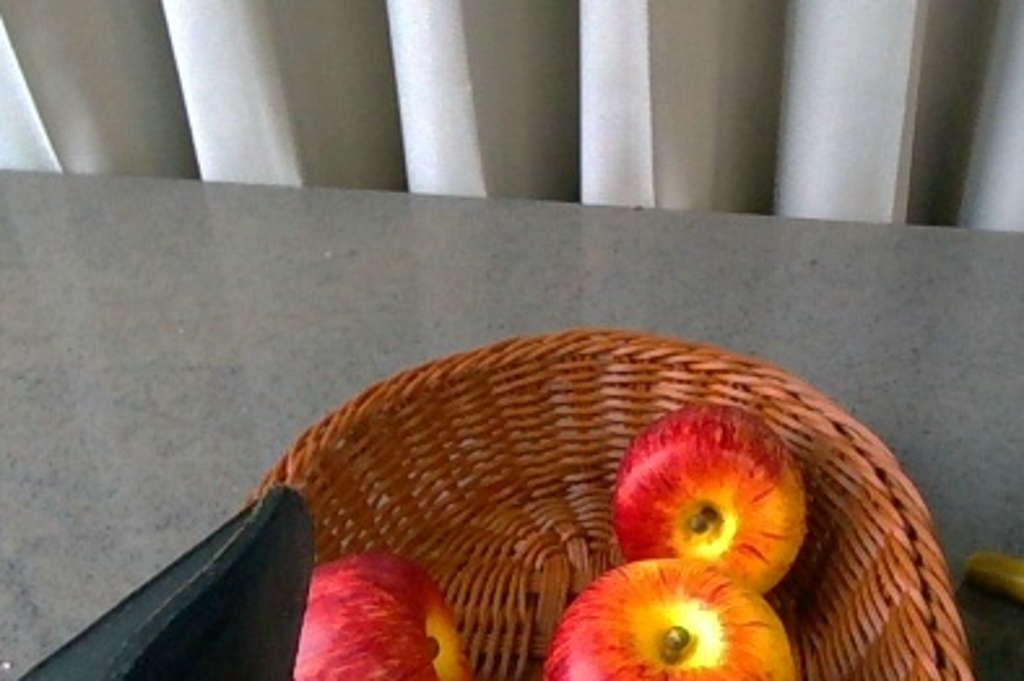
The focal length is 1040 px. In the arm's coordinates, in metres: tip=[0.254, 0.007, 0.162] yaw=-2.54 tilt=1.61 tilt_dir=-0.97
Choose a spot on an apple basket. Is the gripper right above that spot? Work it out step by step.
Apple basket: pixel (469, 466)
Going straight down, the gripper lands: below the picture
Gap right in the picture ≈ -0.067 m
Gap up in the picture ≈ 0.266 m
Picture right, in the arm's axes = (cos(yaw), sin(yaw)) = (cos(-2.54), sin(-2.54)) = (-0.824, -0.566)
Picture up, in the arm's axes = (-sin(yaw), cos(yaw)) = (0.566, -0.824)
Move = gap right * picture right + gap up * picture up = -0.067 * (-0.824, -0.566) + 0.266 * (0.566, -0.824) = (0.206, -0.181) m
Goal = tip + move = (0.254, 0.007) + (0.206, -0.181) = (0.460, -0.174) m
Length of the move = sqrt(0.206^2 + (-0.181)^2) = 0.274 m
Lined up (within 0.02 m)? 0.274 >= 0.02, so no
